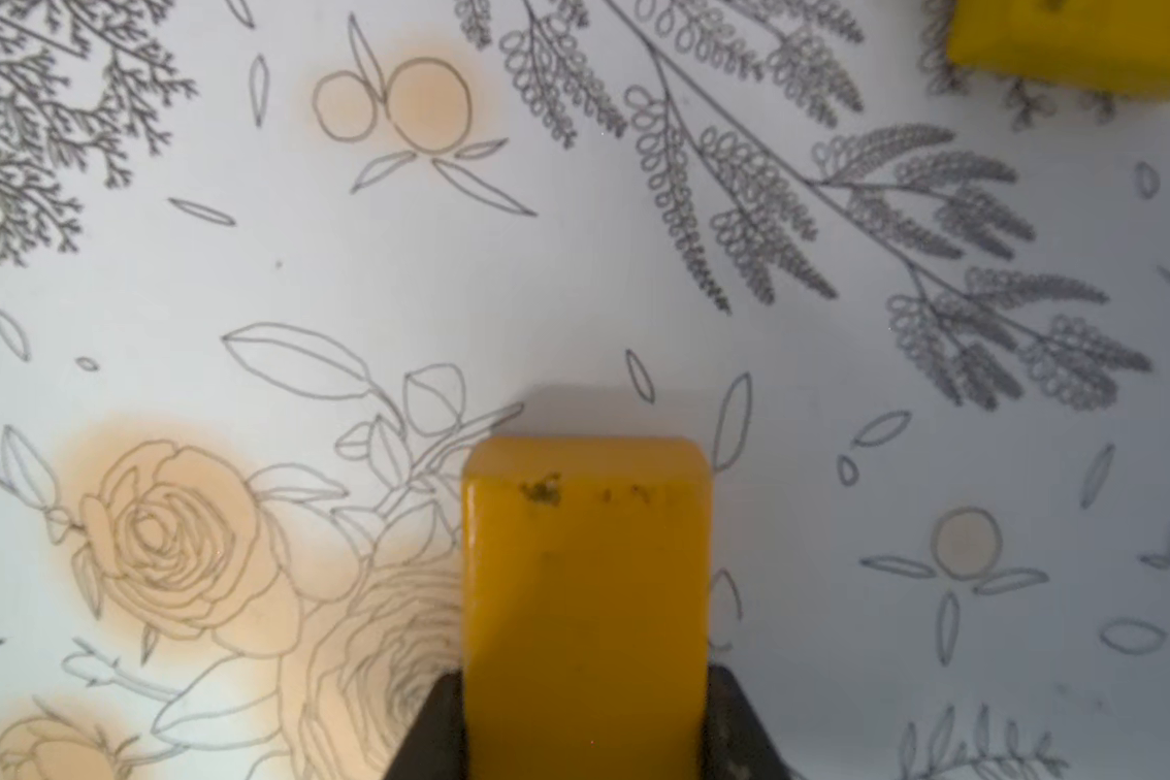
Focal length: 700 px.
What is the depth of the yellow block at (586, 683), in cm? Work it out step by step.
True size ≈ 2.9 cm
Edges: (464, 683), (705, 683)
Apparent size = 705 - 464 = 241 px
Depth = focal length × true size / apparent size = 700 × 2.9 / 241 = 8.4 cm
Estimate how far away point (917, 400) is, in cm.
9.3
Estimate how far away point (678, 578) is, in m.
0.082
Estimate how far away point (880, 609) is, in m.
0.096
